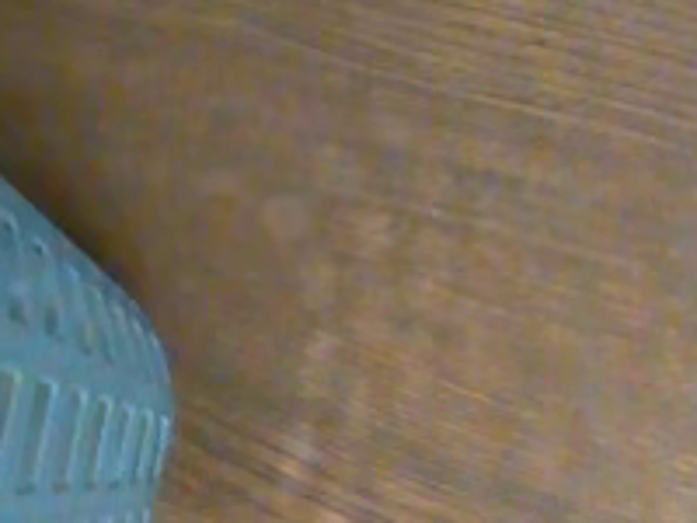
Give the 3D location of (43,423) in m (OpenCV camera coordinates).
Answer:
(-0.072, 0.038, 0.263)

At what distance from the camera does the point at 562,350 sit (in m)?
0.397

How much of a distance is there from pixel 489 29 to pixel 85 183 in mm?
164

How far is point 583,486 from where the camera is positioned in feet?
1.268

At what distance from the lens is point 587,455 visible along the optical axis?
0.388 meters

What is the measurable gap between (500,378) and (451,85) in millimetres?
110

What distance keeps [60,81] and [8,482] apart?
0.240m

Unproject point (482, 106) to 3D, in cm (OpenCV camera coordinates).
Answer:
(4.9, -5.6, 42.0)

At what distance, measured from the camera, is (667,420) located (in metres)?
0.386

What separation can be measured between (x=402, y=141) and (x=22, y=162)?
0.493 ft

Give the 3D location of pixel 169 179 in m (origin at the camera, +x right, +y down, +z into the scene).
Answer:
(-0.069, -0.031, 0.435)

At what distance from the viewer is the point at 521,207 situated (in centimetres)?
41.0

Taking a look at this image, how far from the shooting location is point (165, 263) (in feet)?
1.406

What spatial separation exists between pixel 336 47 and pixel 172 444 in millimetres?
161

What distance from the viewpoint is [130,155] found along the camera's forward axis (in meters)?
0.440

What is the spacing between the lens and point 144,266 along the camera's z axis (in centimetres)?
43.0

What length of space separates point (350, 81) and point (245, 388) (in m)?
0.121

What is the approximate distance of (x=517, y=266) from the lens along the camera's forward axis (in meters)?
0.406
